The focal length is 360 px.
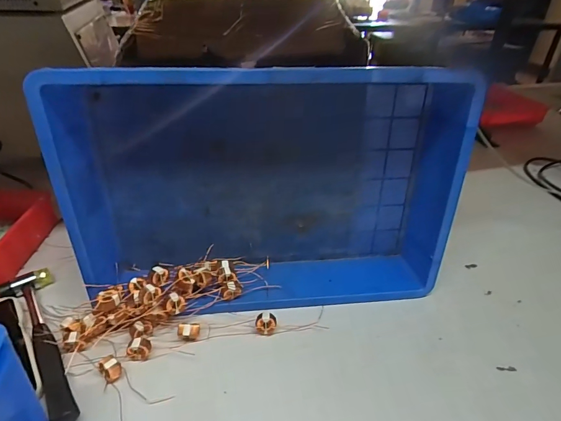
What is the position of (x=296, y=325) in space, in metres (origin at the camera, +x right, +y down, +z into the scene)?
(0.020, 0.144, 0.446)

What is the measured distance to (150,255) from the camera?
19.12 inches

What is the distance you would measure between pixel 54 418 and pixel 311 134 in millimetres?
394

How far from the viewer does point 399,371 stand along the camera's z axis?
38.5 centimetres

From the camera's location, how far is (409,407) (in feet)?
1.198

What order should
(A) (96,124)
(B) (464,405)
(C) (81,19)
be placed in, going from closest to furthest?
(B) (464,405)
(A) (96,124)
(C) (81,19)

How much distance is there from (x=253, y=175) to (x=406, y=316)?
261 millimetres

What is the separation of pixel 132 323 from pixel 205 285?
92mm

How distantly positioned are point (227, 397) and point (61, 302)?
27.5cm

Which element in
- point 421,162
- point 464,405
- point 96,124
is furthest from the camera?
point 421,162

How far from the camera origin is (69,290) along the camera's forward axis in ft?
1.631

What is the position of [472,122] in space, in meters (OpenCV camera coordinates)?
(0.195, -0.090, 0.362)

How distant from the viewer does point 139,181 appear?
44.2 cm

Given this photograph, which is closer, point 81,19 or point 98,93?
point 98,93

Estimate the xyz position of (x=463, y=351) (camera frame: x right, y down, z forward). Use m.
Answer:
(0.209, 0.161, 0.407)

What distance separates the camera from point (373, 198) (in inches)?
18.99

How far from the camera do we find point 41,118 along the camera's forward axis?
32.8 centimetres

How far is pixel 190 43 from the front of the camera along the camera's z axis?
44.3 cm

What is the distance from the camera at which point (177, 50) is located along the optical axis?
43.4 cm

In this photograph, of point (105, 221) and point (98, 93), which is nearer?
point (98, 93)

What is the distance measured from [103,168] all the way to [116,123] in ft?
0.191

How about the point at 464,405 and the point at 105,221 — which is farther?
the point at 105,221

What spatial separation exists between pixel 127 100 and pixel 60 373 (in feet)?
0.983
